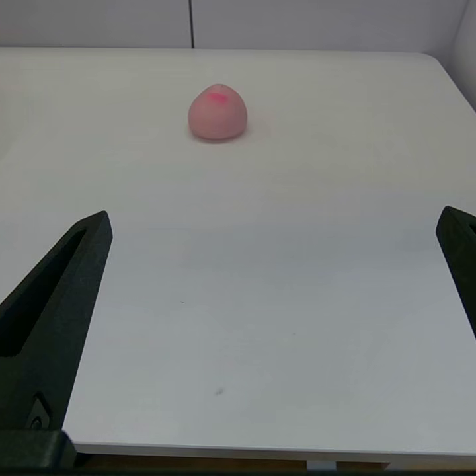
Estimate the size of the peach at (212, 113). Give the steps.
True size: about 6.5 cm
Endpoints: (188, 113), (247, 113)
Apparent size = 247 - 188 = 59 px
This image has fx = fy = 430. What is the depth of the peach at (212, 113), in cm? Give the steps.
Depth = focal length * true size / apparent size = 430 * 6.5 / 59 = 47.4 cm
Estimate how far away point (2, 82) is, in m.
0.590
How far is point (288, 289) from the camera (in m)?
0.322
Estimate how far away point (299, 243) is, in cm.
35.8
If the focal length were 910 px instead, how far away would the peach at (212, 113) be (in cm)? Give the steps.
Depth = focal length * true size / apparent size = 910 * 6.5 / 59 = 100.3 cm
